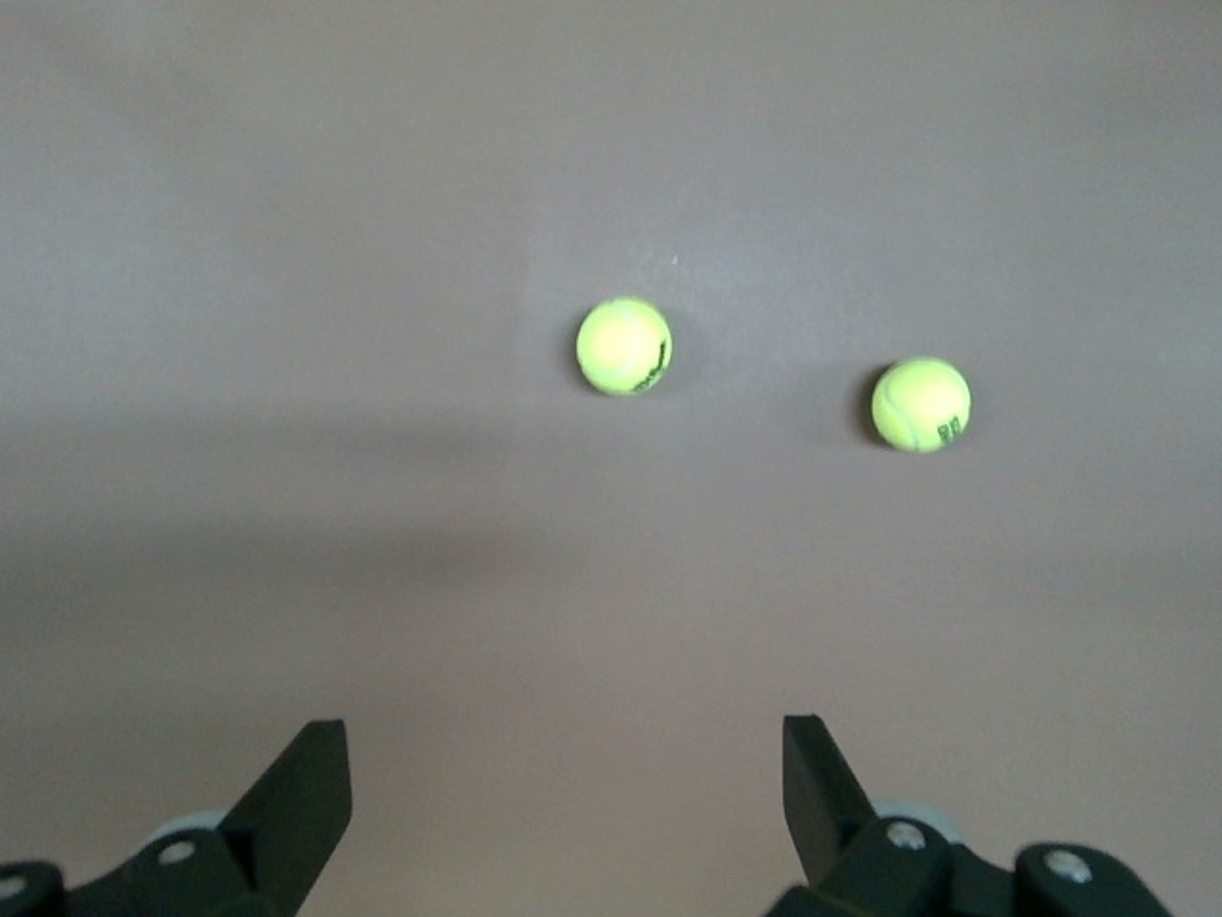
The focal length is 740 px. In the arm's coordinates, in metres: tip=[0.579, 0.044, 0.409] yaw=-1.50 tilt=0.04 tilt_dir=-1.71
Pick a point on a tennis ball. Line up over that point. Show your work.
Tennis ball: pixel (625, 333)
Going straight down, the gripper lands at: (578, 473)
Gap right in the picture ≈ 0.034 m
Gap up in the picture ≈ 0.104 m
Picture right, in the arm's axes = (cos(yaw), sin(yaw)) = (cos(-1.50), sin(-1.50)) = (0.071, -0.997)
Picture up, in the arm's axes = (-sin(yaw), cos(yaw)) = (0.997, 0.071)
Move = gap right * picture right + gap up * picture up = 0.034 * (0.071, -0.997) + 0.104 * (0.997, 0.071) = (0.106, -0.027) m
New position = tip + move = (0.579, 0.044) + (0.106, -0.027) = (0.685, 0.017) m
Distance to move = sqrt(0.106^2 + (-0.027)^2) = 0.109 m
Lined up already (within 0.02 m)? 0.109 >= 0.02, so no
